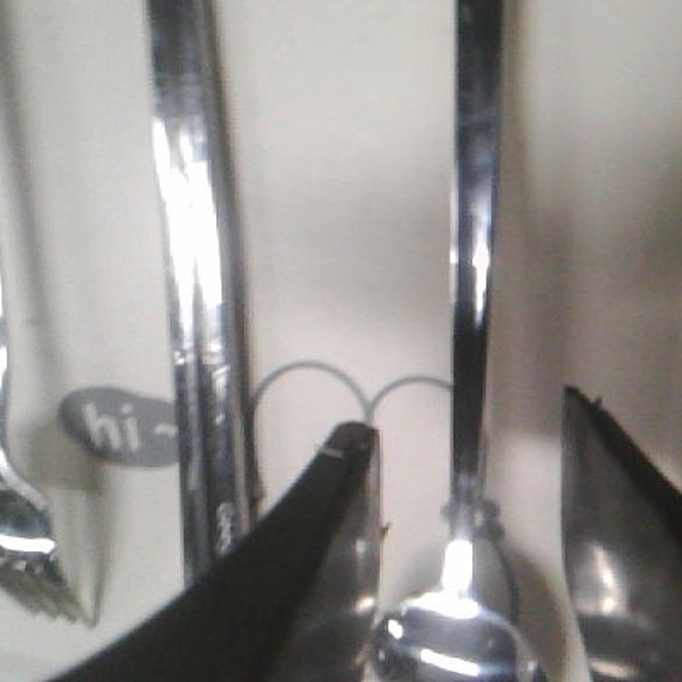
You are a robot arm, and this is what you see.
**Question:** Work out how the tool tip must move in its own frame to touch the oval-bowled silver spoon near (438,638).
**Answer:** Left 0.7 cm, down 5.9 cm and forward 3.2 cm

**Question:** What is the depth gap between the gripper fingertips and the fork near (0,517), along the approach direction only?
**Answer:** 4.1 cm

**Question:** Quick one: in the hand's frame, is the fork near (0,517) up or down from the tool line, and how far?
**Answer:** Down 3.8 cm

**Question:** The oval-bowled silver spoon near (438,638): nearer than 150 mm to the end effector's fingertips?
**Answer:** Yes

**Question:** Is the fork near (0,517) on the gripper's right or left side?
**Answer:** Left

